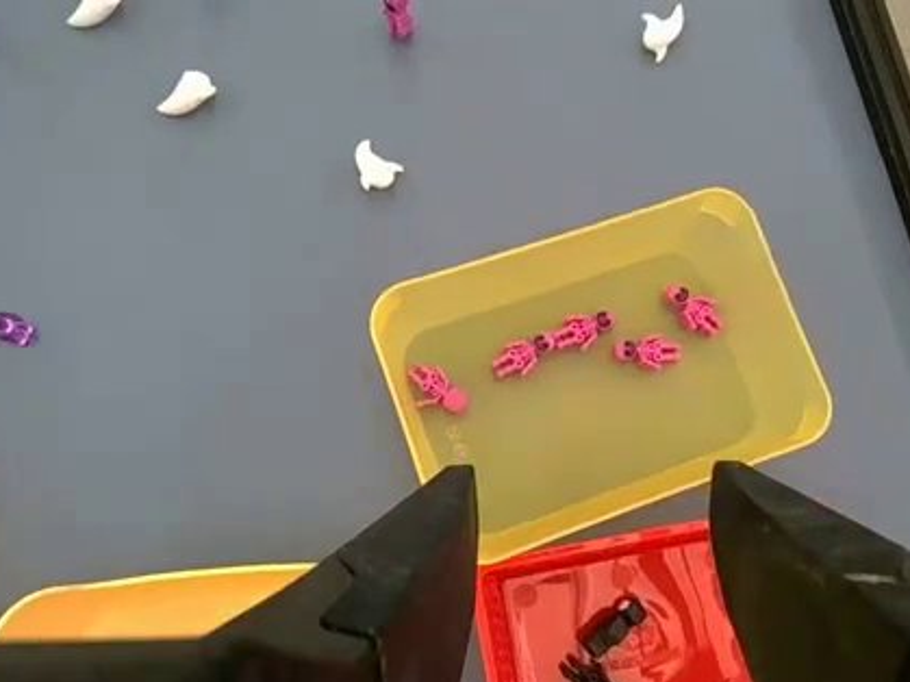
Prompt: With x growing to the right, is centre_x minus the white ghost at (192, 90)'s x greater than zero?
Response: yes

Prompt: If you covered the half of the photo that doesn't show the white ghost, which half would stay visible, right or left?
Response: left

